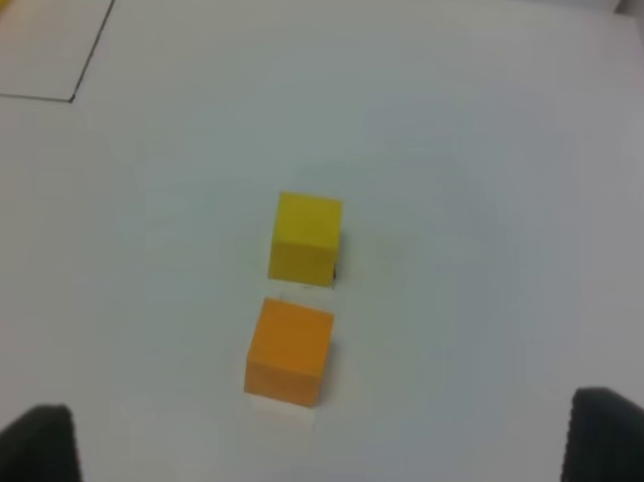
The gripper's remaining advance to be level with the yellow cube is 284 millimeters.
